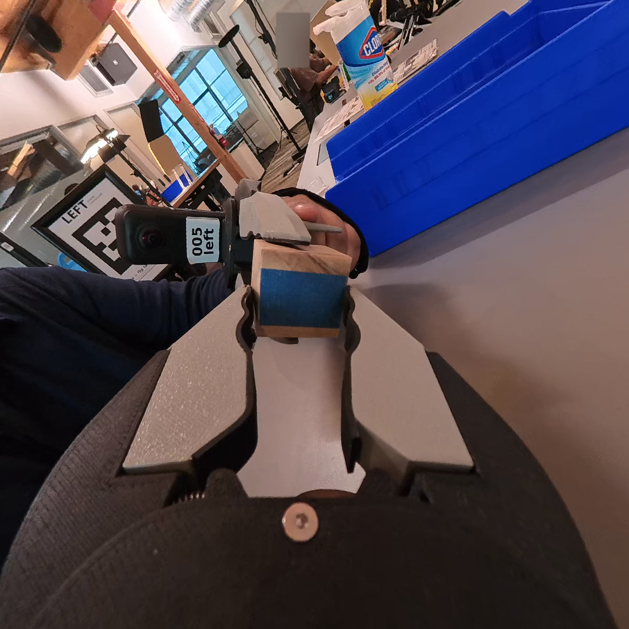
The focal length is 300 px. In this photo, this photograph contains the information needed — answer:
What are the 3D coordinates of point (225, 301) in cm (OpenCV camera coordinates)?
(-3.6, -0.5, 11.7)

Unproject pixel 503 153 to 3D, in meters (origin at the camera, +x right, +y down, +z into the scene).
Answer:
(0.171, -0.147, 0.284)

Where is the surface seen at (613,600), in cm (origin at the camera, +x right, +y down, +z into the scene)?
(11.1, 10.7, 11.7)

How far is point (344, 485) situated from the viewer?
20.0cm

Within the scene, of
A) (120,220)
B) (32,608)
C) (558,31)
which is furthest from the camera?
(558,31)

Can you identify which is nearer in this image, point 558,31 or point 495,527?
point 495,527

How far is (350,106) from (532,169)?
1076 millimetres

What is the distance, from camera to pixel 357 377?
0.084 meters

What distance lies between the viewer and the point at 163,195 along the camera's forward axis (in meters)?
2.498

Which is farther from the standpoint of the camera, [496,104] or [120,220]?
[496,104]

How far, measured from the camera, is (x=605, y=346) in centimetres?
17.4

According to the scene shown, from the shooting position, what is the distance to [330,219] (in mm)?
237

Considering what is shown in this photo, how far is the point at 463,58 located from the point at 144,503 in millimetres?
540

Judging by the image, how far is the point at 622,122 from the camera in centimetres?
27.1

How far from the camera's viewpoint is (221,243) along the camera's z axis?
0.879 ft

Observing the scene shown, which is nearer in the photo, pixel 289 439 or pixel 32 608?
pixel 32 608

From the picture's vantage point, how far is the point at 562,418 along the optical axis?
6.41 inches

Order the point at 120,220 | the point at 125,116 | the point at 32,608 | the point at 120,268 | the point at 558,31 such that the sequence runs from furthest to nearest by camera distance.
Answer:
the point at 125,116, the point at 120,268, the point at 558,31, the point at 120,220, the point at 32,608

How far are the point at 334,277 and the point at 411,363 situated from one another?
0.057 m

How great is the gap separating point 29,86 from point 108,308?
534.1cm

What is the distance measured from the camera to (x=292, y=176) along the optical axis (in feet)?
14.860

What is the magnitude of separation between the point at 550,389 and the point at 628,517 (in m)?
0.062

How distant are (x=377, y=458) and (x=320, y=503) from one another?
0.021 m
